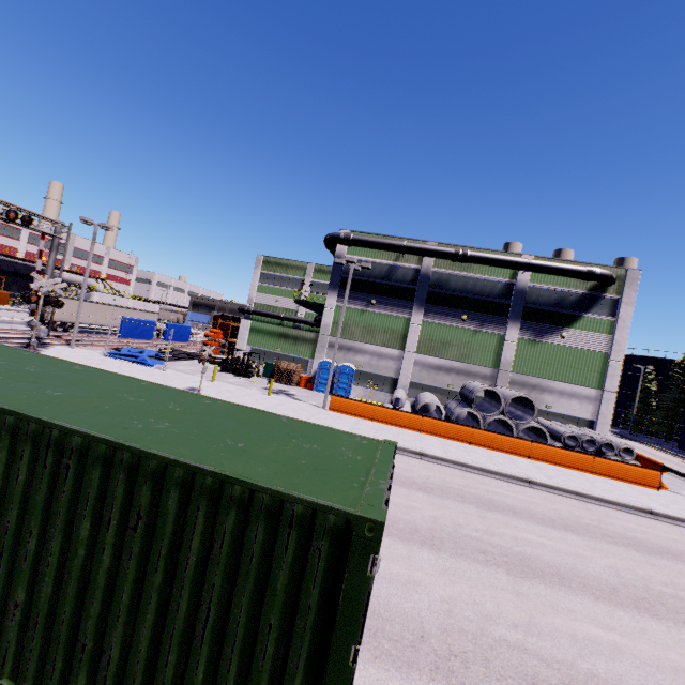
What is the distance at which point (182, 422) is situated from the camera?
3.63 metres

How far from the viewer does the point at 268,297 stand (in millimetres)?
50406

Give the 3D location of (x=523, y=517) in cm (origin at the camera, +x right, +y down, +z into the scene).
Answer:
(641, 618, 1210)

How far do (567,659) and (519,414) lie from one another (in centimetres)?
2054

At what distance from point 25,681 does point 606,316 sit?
115ft

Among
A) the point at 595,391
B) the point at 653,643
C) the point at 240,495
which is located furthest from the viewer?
the point at 595,391

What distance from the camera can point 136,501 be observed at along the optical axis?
2738 millimetres

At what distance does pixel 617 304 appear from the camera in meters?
27.8

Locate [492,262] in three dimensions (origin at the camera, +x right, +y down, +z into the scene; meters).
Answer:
(12.33, -6.54, 28.09)

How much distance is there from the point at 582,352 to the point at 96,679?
109 feet

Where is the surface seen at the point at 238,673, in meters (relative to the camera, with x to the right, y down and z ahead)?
(-0.77, 2.46, 2.54)

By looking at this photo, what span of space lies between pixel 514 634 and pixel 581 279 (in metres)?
28.0

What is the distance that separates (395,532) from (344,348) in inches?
902

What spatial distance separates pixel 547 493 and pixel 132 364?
2664cm

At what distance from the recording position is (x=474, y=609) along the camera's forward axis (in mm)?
6949

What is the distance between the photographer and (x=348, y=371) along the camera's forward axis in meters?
29.5

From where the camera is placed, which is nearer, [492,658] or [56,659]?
[56,659]

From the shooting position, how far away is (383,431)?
19609mm

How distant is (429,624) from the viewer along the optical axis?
6.32 m

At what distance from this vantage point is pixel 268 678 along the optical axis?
8.20 ft

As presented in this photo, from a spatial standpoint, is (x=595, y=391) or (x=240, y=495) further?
(x=595, y=391)

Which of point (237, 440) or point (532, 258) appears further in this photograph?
point (532, 258)

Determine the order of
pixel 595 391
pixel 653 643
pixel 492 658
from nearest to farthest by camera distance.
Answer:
pixel 492 658 → pixel 653 643 → pixel 595 391
